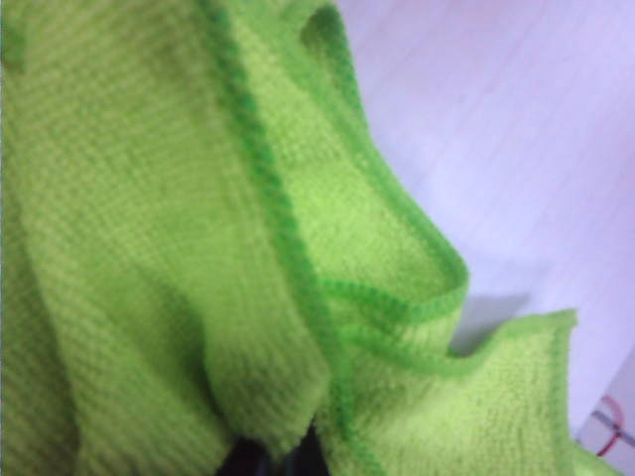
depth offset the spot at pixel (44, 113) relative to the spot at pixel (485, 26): -4.1cm.
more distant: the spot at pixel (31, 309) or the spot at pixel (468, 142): The spot at pixel (468, 142).
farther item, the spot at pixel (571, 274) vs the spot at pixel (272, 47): The spot at pixel (571, 274).
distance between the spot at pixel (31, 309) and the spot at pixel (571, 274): 12.7cm.
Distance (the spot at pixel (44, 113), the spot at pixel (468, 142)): 8.9cm.
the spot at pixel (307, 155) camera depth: 8.5cm.
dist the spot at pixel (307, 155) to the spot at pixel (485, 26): 6.0cm.
